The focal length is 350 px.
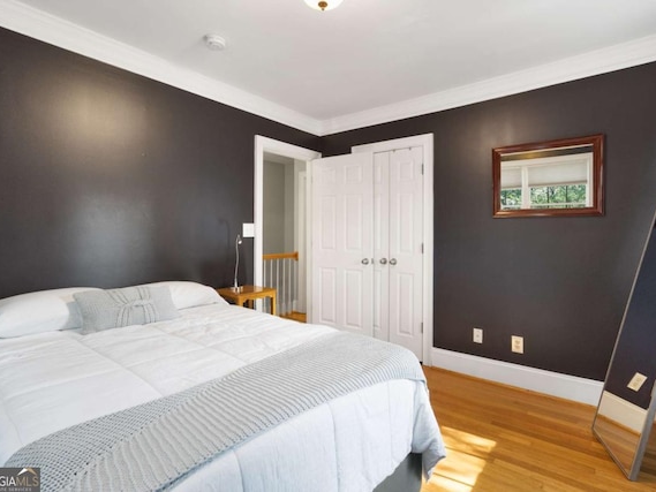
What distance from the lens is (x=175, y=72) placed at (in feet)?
9.29

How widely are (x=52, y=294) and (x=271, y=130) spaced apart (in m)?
2.38

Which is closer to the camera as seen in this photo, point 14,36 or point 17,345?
point 17,345

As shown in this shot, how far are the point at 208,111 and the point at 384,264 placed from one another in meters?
2.20

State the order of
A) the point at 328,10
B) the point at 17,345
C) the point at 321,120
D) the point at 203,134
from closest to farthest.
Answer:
the point at 17,345
the point at 328,10
the point at 203,134
the point at 321,120

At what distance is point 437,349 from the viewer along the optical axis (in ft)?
10.9

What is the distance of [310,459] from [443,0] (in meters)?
2.32

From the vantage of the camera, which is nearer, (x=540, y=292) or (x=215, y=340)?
(x=215, y=340)

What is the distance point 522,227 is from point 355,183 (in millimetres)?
1673

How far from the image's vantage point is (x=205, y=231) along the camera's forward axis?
309 cm

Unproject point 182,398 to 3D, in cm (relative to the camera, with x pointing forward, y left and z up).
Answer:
(111, 46, -48)

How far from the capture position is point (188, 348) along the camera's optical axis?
1.63 meters

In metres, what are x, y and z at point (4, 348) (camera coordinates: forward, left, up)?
(1.63, 1.48, -0.47)

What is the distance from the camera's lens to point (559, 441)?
2115mm

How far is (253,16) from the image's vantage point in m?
2.13

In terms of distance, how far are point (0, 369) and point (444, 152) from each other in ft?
10.9

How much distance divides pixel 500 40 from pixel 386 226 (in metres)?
1.81

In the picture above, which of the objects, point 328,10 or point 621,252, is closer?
point 328,10

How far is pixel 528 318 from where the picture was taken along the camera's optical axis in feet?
9.32

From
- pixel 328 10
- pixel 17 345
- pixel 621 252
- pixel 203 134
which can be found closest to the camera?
pixel 17 345

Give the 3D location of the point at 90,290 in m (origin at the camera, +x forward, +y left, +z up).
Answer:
(2.08, 1.39, -0.26)

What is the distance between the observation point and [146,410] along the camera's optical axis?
1028mm

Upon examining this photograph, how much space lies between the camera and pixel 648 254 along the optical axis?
2.16 meters
